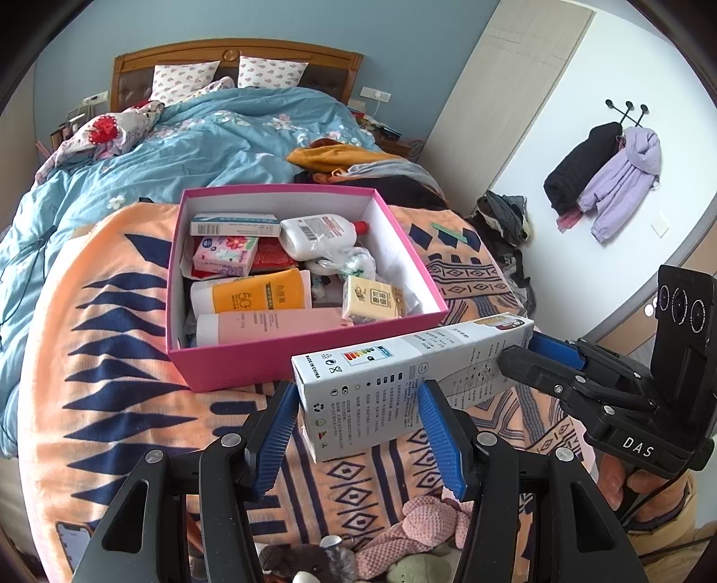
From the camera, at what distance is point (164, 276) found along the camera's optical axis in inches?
12.81

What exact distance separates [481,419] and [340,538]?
10.17 inches

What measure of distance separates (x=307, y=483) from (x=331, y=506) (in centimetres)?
3.8

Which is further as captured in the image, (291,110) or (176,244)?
(291,110)

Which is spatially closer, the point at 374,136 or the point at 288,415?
the point at 288,415

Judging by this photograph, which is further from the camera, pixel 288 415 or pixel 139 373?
pixel 139 373

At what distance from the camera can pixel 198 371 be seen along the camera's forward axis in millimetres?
224

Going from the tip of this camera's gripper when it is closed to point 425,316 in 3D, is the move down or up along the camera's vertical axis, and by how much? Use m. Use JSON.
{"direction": "up", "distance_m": 0.035}

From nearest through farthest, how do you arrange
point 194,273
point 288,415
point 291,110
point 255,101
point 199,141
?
point 288,415, point 194,273, point 199,141, point 255,101, point 291,110

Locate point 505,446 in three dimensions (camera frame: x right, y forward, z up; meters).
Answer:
(0.044, 0.069, -0.040)

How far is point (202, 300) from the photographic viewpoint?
0.263 meters

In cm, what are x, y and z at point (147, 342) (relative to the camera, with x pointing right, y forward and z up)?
(-25.8, 26.1, -3.1)

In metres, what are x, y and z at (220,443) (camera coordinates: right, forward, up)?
(-0.044, 0.072, -0.040)

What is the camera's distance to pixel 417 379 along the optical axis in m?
0.118

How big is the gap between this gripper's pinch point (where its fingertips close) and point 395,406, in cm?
2.1

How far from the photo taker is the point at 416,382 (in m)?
0.118

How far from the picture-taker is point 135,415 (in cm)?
21.8

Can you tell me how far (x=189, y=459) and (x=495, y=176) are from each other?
6.722 feet

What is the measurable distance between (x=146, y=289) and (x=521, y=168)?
1.937 metres

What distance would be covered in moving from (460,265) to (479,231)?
113.9cm

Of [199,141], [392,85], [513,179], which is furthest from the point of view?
[392,85]

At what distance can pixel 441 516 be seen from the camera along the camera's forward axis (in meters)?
0.228

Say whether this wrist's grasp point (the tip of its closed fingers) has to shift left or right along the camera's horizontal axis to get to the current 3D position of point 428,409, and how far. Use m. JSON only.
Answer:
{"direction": "right", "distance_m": 0.028}

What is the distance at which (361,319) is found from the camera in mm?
312

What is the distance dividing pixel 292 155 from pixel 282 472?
859mm

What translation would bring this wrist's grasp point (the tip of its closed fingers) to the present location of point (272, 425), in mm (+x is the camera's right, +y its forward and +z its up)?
(-29, -46, -2)

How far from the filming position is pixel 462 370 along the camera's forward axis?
0.430ft
